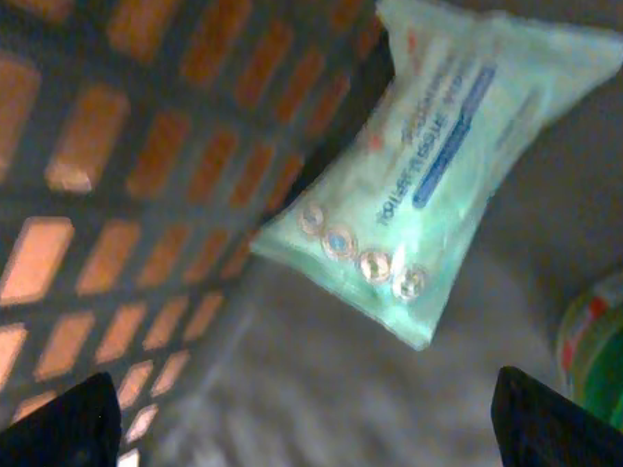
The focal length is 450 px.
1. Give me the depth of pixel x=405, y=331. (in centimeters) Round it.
About 17 cm.
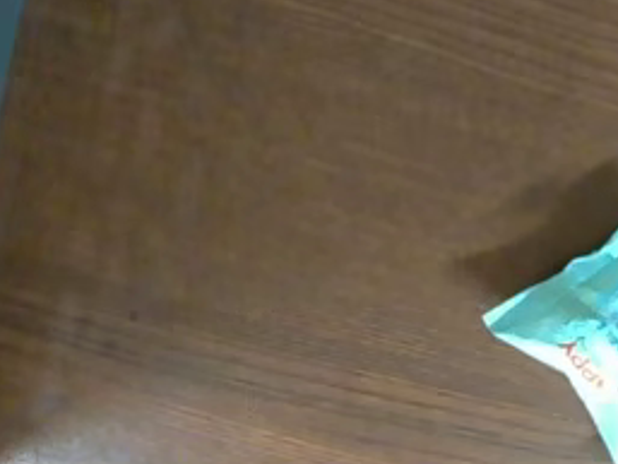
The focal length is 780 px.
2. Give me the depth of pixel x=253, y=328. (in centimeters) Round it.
About 36 cm.
